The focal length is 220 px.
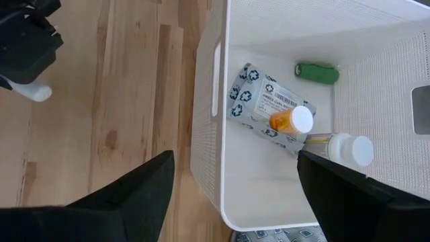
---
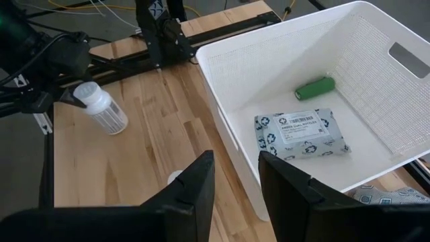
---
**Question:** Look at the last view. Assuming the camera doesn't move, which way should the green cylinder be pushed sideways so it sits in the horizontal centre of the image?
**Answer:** left

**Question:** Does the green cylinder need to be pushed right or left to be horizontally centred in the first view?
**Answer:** left

